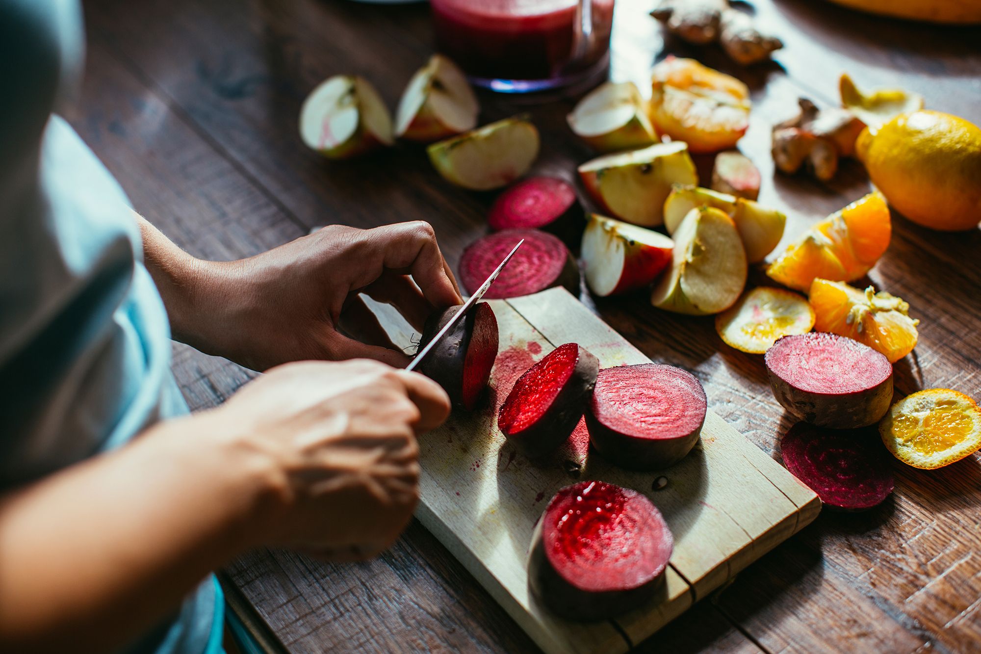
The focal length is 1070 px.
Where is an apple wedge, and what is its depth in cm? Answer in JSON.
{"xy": [638, 181], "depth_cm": 69.4}
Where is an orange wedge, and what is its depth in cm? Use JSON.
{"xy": [837, 246], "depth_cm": 64.7}
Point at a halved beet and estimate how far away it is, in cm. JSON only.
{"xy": [597, 551], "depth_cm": 49.6}
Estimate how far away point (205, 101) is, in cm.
85.8
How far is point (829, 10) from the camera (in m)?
0.886
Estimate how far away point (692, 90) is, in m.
0.768
